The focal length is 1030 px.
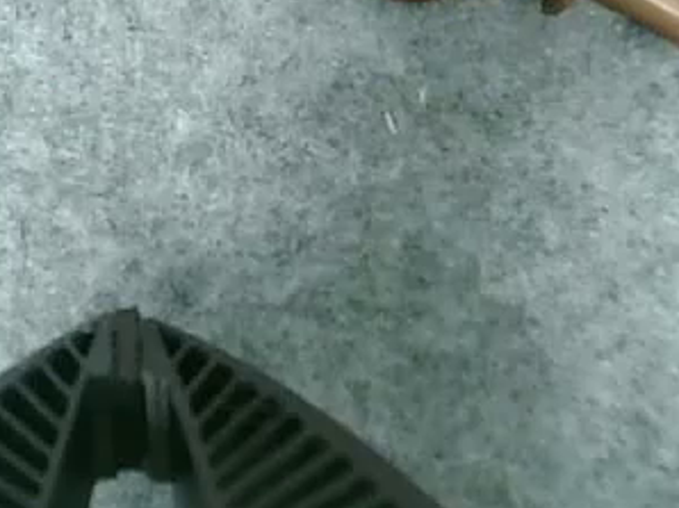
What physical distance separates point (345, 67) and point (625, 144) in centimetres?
4.7

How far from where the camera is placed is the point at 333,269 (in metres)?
0.162

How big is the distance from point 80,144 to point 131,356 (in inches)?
2.05

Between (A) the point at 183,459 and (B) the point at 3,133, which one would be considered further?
(B) the point at 3,133

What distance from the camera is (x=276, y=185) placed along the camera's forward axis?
16.4cm

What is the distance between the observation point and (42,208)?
0.157 meters

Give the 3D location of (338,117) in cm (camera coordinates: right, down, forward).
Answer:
(0.0, -2.2, 16.8)

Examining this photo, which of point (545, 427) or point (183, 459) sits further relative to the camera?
point (545, 427)

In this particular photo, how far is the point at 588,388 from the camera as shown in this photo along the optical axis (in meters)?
0.165

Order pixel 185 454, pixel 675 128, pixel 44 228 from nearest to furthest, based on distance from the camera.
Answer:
1. pixel 185 454
2. pixel 44 228
3. pixel 675 128

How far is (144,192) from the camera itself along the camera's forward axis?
160mm

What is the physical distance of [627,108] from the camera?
17.6 cm

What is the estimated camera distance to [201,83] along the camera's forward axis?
165 mm

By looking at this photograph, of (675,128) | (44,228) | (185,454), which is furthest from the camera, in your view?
(675,128)

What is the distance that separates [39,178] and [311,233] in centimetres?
4.4

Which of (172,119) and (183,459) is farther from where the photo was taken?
(172,119)

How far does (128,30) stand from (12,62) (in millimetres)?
20

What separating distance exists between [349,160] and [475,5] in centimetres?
3.5

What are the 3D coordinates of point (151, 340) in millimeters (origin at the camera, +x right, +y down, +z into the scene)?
(-23, 10, 123)

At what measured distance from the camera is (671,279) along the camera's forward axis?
0.561 feet

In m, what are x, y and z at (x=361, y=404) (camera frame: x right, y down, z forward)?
(0.003, 0.022, 0.159)

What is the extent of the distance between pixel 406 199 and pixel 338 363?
28mm

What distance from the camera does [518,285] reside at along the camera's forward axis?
0.167m
